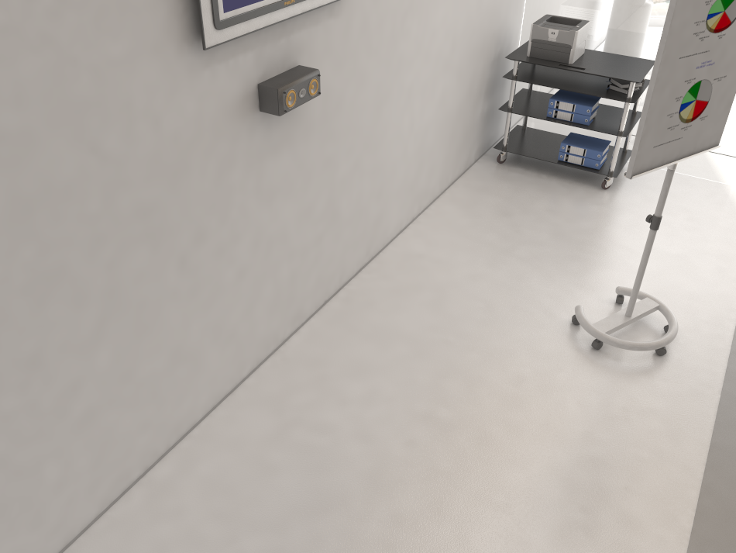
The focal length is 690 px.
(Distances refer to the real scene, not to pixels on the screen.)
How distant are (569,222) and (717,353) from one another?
1.44m

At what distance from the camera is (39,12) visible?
1.91 meters

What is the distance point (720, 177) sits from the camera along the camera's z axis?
533cm

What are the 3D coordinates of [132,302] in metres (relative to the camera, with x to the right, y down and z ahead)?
(-0.88, 0.10, 2.59)

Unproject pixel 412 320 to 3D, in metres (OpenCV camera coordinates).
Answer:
(0.25, 0.25, 3.86)

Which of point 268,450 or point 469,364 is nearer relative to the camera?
point 268,450

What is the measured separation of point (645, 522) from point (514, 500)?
53 centimetres

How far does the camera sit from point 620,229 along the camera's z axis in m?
4.72

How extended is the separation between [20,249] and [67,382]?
22.2 inches

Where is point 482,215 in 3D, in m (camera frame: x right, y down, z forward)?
(0.81, -0.43, 4.86)

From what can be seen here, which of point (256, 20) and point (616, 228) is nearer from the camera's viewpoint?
point (256, 20)

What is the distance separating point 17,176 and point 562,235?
3532 millimetres

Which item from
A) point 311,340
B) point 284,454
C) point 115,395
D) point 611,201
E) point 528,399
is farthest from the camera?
point 611,201

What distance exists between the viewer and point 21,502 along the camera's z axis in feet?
7.89

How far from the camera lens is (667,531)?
276cm

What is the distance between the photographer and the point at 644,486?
2.95 meters

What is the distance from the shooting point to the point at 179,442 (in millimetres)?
3111

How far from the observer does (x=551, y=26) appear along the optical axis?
195 inches

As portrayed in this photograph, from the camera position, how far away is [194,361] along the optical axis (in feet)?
9.97

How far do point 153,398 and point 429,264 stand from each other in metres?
2.03

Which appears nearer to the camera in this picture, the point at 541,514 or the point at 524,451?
the point at 541,514

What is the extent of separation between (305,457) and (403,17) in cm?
238

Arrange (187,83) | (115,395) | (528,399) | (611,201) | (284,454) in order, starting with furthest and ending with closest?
1. (611,201)
2. (528,399)
3. (284,454)
4. (115,395)
5. (187,83)
